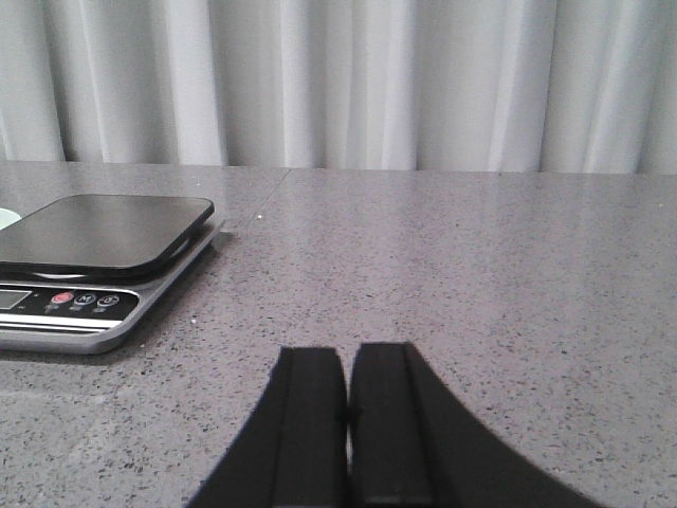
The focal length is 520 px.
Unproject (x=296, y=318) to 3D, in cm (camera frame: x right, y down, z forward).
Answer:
(-2.6, 5.1, 34.6)

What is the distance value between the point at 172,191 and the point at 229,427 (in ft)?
1.39

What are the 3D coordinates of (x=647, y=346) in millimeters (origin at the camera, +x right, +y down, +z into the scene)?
(189, 63, 318)

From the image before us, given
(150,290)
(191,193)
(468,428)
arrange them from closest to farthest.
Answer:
(468,428)
(150,290)
(191,193)

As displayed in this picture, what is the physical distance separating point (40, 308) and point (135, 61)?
507 mm

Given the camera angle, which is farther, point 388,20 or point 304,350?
point 388,20

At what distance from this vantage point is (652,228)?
505 mm

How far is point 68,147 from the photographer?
0.77 meters

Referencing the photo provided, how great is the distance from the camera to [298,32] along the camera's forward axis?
26.14 inches

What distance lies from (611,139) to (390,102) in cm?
29.0

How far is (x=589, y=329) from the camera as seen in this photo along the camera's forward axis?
335 millimetres

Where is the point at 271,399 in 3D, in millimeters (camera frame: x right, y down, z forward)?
(-11, 26, 86)

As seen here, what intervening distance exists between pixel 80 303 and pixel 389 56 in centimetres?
49.3

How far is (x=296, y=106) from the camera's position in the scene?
0.70 m

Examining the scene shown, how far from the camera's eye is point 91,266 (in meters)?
0.34

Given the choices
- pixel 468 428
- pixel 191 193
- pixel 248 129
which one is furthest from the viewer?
pixel 248 129

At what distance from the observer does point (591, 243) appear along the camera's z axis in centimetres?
46.9

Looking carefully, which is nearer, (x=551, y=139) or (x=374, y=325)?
(x=374, y=325)

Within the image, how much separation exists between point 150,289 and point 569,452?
9.94 inches

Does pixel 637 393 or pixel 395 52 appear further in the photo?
pixel 395 52

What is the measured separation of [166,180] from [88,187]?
0.296ft

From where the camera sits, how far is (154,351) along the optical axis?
309mm

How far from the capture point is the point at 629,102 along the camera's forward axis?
26.07 inches
